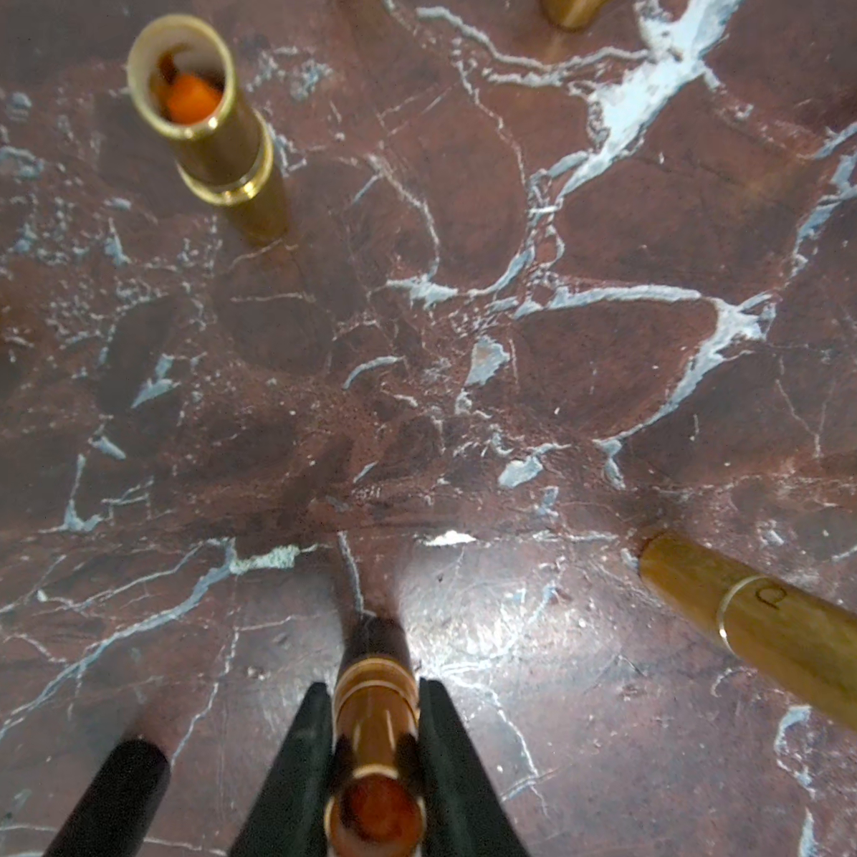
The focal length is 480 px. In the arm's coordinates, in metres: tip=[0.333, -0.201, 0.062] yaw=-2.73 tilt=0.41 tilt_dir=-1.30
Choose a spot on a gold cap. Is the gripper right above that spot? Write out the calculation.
Gold cap: pixel (850, 667)
Where the gripper would land: (374, 700)
Offset right in the picture ≈ 0.083 m
Offset up in the picture ≈ 0.011 m
Picture right, in the arm's axes = (cos(yaw), sin(yaw)) = (cos(-2.73), sin(-2.73)) = (-0.916, -0.400)
Picture up, in the arm's axes = (-sin(yaw), cos(yaw)) = (0.400, -0.916)
Move = offset right * picture right + offset up * picture up = 0.083 * (-0.916, -0.400) + 0.011 * (0.400, -0.916) = (-0.072, -0.043) m
New position = tip + move = (0.333, -0.201) + (-0.072, -0.043) = (0.261, -0.244) m
Length of the move = sqrt((-0.072)^2 + (-0.043)^2) = 0.084 m
Lined up (within 0.02 m)? 0.084 >= 0.02, so no
